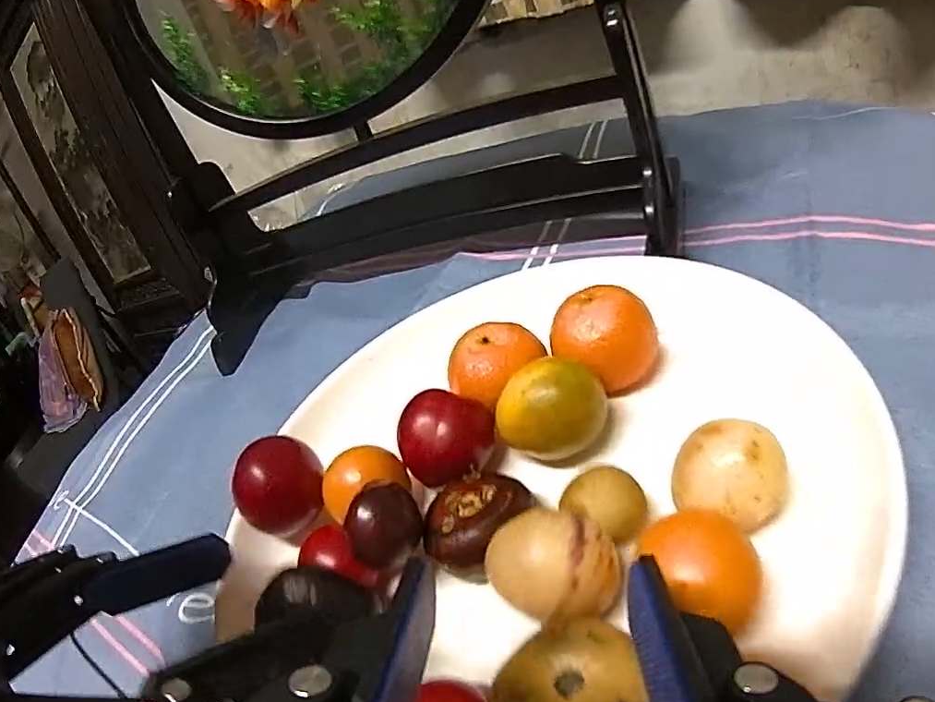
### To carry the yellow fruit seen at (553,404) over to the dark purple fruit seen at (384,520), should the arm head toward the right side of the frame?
no

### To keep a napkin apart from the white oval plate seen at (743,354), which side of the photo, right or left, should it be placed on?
left

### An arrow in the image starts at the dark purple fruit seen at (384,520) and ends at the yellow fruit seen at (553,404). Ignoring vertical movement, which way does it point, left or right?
right

